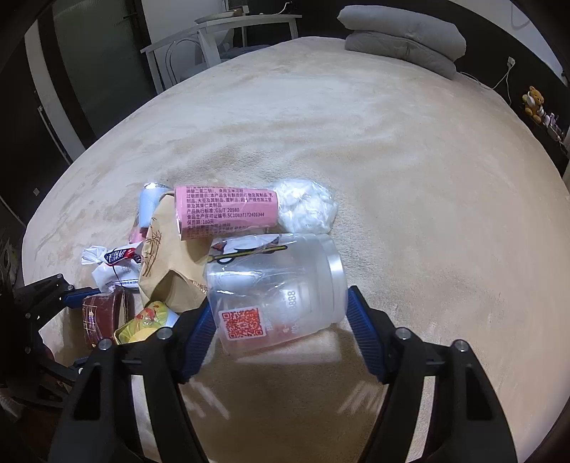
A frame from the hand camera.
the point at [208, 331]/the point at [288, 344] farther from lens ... the point at [288, 344]
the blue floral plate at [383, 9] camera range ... not visible
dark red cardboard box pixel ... no dark red cardboard box in view
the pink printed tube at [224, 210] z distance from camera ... 122mm
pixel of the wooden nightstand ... no wooden nightstand visible
